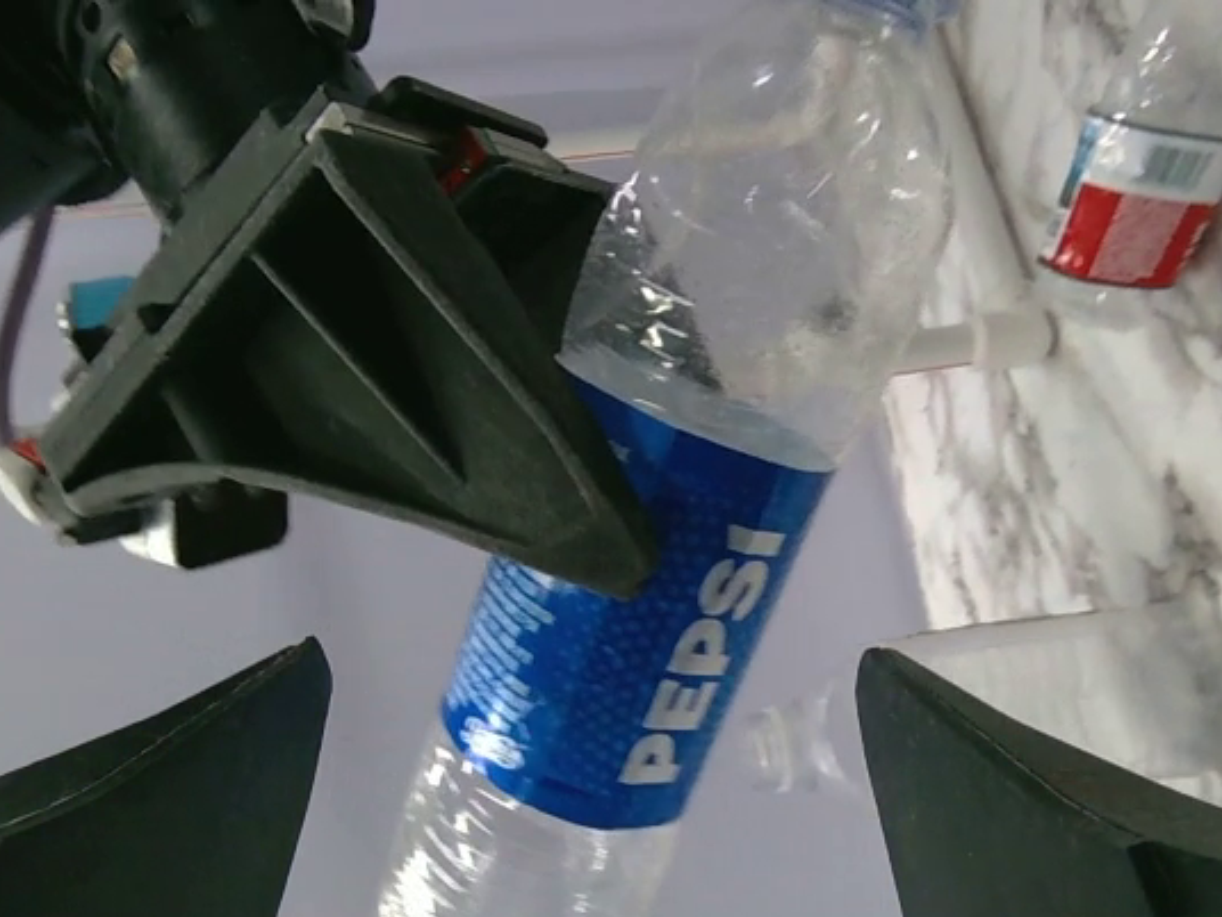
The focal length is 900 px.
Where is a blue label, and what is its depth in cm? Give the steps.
Pixel: (587, 701)
Opposite edges: (504, 561), (744, 667)
Size in pixels = sqrt((744 - 504)^2 + (667 - 561)^2) = 262 px
Physical size: about 4.7 cm
Depth = focal length * physical size / size in pixels = 900 * 4.7 / 262 = 16.1 cm
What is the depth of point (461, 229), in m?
0.140
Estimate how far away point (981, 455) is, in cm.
63.2
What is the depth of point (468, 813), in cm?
16.9
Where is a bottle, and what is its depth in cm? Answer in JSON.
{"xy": [1200, 74], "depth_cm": 35.5}
